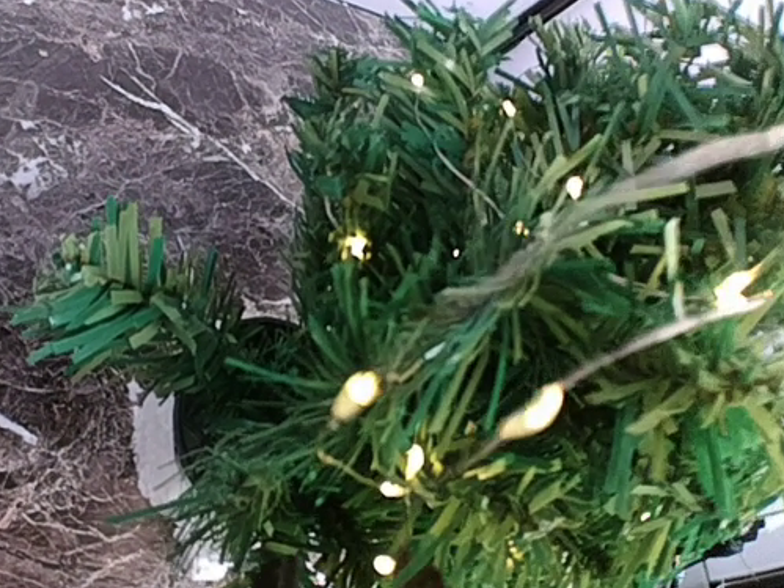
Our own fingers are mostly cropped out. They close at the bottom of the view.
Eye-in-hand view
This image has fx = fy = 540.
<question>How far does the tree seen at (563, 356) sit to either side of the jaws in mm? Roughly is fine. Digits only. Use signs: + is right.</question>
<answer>+37</answer>
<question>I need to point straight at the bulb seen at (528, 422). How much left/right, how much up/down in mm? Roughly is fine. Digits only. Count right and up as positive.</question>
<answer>(+30, +32)</answer>
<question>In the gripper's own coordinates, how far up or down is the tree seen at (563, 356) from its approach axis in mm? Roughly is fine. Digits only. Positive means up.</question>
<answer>+41</answer>
